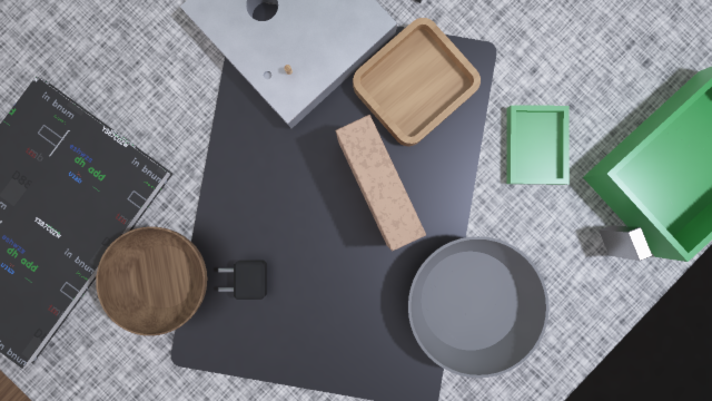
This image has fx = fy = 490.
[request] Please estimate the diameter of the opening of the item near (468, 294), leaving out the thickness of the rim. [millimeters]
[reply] around 125 mm
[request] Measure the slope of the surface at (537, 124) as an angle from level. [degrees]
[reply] around 0°
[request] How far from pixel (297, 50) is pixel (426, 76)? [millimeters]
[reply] around 131 mm
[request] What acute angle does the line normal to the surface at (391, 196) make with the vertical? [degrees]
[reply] around 0°
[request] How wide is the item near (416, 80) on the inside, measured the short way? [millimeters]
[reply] around 79 mm
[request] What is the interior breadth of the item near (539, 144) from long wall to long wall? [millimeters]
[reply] around 47 mm
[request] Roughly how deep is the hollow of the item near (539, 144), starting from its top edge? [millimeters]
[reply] around 8 mm
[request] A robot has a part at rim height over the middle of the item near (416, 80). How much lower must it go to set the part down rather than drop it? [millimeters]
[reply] around 14 mm
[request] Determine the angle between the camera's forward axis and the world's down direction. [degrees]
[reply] around 1°
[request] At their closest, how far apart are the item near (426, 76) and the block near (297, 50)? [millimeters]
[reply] around 5 mm
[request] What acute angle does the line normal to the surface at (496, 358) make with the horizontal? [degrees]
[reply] around 26°
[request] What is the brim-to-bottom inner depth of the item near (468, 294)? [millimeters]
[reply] around 32 mm
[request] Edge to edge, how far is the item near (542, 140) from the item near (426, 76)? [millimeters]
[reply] around 38 mm
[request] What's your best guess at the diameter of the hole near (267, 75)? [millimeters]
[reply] around 8 mm
